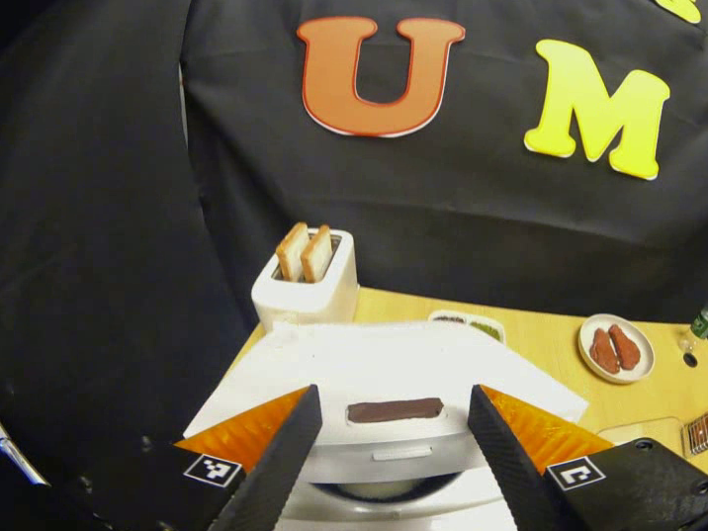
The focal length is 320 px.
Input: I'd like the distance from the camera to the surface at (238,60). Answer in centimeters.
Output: 47.7
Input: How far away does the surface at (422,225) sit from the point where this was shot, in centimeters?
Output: 63.7
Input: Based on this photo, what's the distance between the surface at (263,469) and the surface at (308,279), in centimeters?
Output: 37.0
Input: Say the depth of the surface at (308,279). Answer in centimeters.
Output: 44.4
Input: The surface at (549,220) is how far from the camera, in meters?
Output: 0.560
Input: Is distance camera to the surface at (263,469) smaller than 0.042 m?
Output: no
